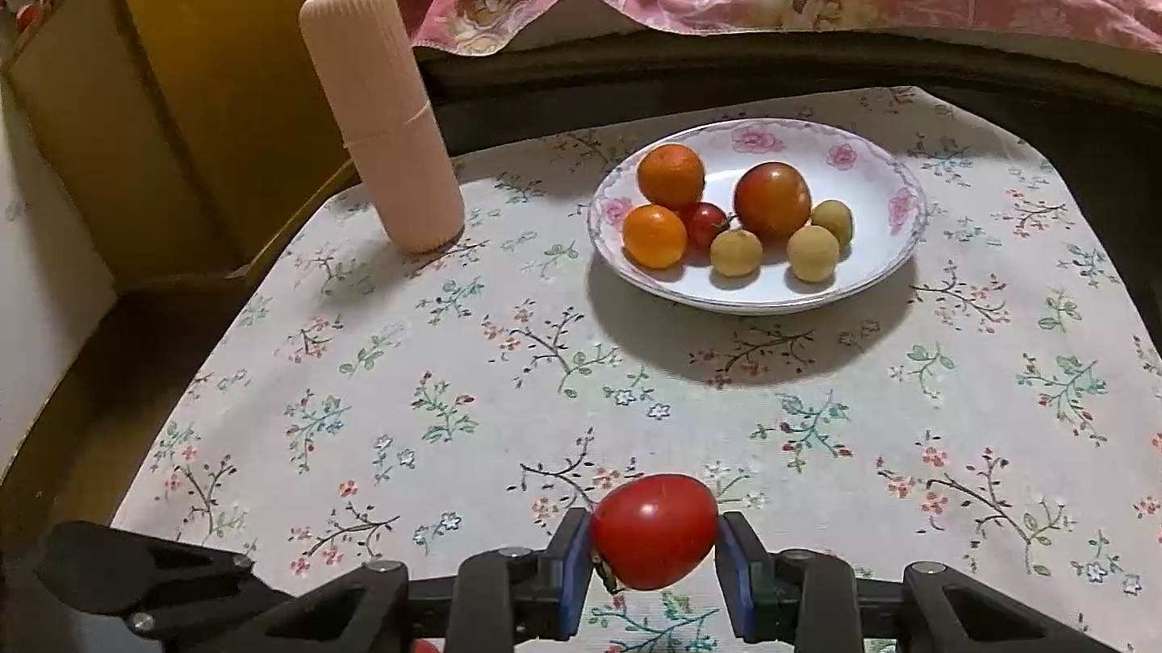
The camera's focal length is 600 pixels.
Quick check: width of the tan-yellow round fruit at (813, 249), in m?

0.026 m, roughly.

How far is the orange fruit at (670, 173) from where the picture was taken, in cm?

Around 30.1 cm.

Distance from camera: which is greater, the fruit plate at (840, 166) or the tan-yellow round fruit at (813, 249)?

The farther one is the fruit plate.

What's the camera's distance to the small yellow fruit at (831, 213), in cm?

Its depth is about 29.9 cm.

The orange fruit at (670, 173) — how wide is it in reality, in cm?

Probably around 3.5 cm.

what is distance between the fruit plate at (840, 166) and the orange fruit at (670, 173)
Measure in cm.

roughly 11.9 cm

